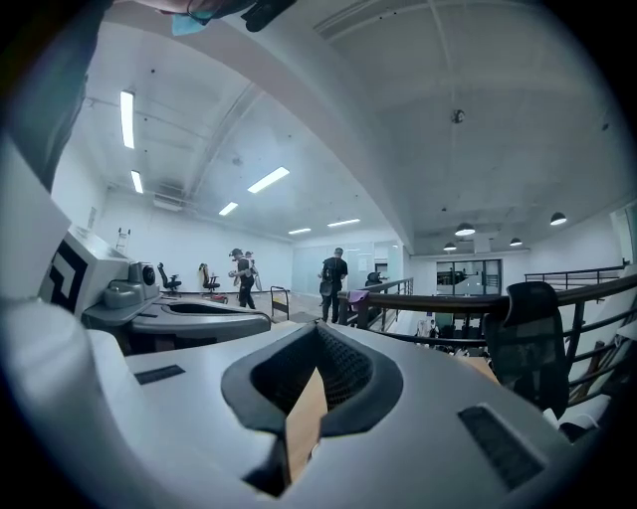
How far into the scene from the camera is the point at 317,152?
290.3 centimetres

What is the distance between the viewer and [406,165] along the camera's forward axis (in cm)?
250.5

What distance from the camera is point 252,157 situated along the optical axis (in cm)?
288.2

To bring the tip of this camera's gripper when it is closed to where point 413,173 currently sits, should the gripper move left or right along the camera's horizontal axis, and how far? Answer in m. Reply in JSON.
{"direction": "right", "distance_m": 2.002}

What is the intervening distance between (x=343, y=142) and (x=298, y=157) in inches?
93.17

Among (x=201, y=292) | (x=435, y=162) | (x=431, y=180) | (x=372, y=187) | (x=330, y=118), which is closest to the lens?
(x=330, y=118)

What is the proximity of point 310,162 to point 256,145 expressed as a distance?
4.093 feet

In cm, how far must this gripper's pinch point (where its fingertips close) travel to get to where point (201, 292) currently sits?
623.0

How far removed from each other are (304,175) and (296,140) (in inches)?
41.91

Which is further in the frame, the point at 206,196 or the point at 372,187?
the point at 206,196

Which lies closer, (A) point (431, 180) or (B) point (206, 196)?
(A) point (431, 180)

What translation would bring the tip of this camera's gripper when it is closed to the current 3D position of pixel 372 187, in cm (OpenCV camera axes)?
(67.4, -85.4, 162.4)

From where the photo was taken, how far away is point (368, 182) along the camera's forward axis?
1.637 metres

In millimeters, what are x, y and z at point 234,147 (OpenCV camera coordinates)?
(-1786, -2192, 2537)

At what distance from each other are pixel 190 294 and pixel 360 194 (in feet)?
21.571

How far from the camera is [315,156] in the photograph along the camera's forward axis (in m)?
3.007

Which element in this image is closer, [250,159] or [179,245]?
[250,159]

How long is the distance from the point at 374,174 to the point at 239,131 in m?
2.637

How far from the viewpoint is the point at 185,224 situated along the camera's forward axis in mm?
4162

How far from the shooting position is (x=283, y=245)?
21.917 ft

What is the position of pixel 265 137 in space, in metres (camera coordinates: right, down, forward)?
(-1.057, -2.233, 2.430)

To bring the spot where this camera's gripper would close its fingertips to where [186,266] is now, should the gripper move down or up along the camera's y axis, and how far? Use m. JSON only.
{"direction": "down", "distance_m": 0.482}

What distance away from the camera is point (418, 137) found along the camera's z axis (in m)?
1.867

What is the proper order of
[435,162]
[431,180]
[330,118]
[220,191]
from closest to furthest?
[330,118] → [435,162] → [431,180] → [220,191]

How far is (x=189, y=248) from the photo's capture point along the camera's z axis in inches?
167.99

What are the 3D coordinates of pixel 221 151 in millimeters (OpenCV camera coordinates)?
(-2117, -2167, 2551)

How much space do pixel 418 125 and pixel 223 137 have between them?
335.5 cm
